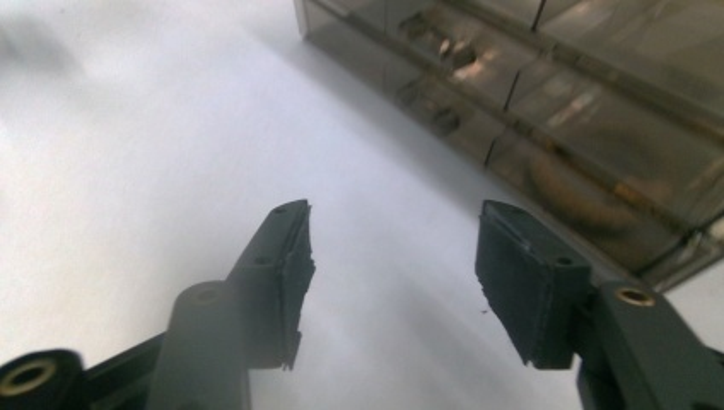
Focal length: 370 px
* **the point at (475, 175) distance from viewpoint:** 17.3 centimeters
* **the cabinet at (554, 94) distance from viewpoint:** 12.3 centimeters
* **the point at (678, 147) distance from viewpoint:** 10.2 centimeters
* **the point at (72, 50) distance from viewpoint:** 25.1 centimeters
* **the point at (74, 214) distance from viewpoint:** 17.4 centimeters
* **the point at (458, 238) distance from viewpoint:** 15.5 centimeters
